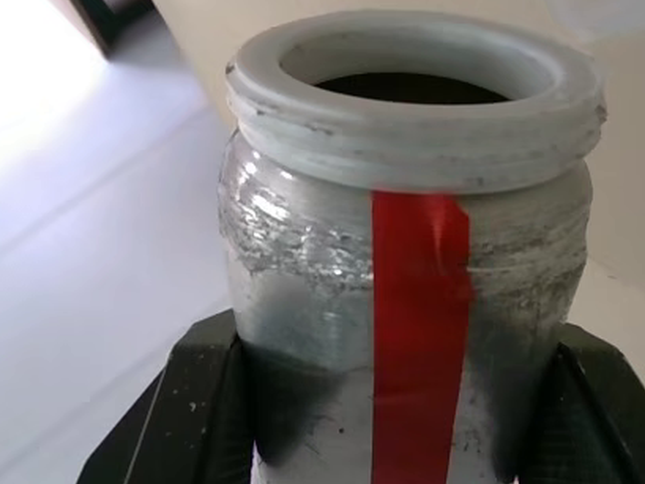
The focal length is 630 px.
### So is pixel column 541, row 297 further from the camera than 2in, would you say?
Yes

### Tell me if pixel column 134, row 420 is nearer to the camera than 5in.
Yes

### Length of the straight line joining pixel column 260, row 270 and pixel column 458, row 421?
1in

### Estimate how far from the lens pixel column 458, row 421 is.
3in

